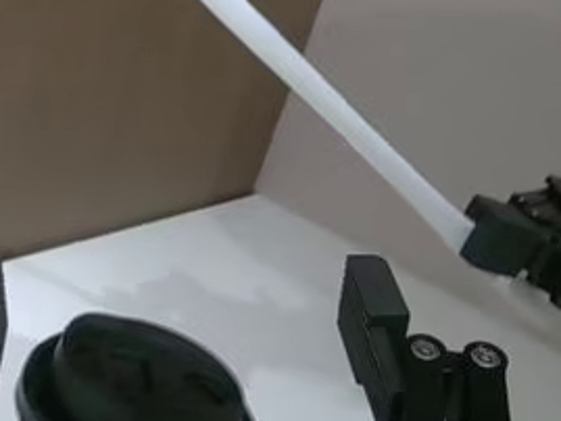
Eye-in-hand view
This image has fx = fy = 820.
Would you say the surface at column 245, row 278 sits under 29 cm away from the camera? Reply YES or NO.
NO

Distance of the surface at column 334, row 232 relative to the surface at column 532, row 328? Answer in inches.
Around 7.3 in.

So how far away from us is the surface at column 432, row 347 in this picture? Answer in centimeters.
Its depth is about 16.7 cm.

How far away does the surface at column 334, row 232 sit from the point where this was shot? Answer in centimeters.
It's about 79.9 cm away.

